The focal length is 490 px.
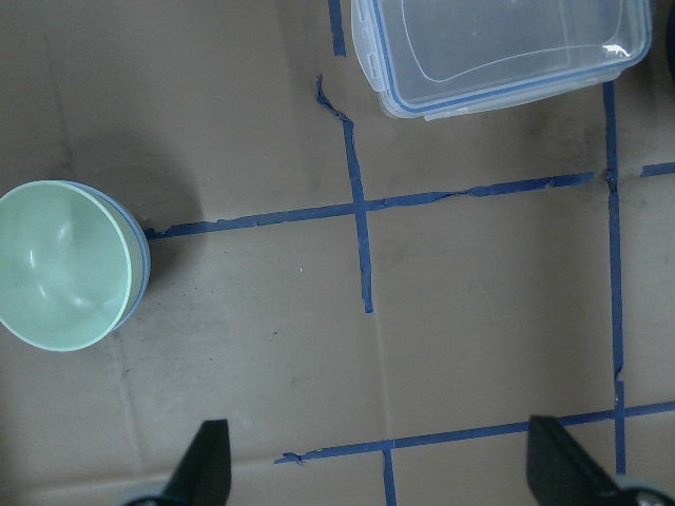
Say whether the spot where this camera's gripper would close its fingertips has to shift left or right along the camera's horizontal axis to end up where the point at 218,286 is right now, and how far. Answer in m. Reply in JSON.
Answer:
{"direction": "left", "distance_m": 0.128}

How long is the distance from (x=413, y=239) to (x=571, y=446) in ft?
1.108

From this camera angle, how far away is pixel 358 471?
491 mm

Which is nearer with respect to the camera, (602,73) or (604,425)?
(602,73)

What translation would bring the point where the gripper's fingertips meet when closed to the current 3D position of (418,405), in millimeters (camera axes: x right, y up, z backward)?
(63, -94, -322)

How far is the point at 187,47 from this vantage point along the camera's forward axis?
0.425 m

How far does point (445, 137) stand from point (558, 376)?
260 mm

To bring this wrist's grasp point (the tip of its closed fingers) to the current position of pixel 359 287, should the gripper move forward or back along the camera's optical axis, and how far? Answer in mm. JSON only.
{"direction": "forward", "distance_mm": 302}

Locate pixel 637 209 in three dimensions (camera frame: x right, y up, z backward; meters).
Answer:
(0.277, 0.038, -0.459)

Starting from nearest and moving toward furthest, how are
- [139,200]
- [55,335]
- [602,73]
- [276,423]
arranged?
[602,73] → [55,335] → [139,200] → [276,423]

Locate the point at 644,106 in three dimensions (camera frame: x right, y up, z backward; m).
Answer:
(0.277, 0.131, -0.446)

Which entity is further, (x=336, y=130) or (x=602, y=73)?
(x=336, y=130)

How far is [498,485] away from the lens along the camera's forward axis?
1.633 ft

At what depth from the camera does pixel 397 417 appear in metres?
0.483

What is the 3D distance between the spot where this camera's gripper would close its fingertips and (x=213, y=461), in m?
0.056

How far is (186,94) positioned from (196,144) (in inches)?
1.75

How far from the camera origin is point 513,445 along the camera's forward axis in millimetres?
492

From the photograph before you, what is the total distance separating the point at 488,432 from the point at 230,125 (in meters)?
0.388

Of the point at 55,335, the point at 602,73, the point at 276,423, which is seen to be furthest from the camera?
the point at 276,423

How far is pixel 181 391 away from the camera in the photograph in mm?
473

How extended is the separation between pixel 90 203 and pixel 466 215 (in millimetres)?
336

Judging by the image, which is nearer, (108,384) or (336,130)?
(336,130)

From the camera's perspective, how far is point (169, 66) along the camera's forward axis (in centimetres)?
42.7

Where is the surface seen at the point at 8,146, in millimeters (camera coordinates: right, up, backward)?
(-300, 93, -434)

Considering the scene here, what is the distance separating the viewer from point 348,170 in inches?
17.54

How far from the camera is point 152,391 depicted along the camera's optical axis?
0.472m

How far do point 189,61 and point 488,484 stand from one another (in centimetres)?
50.0
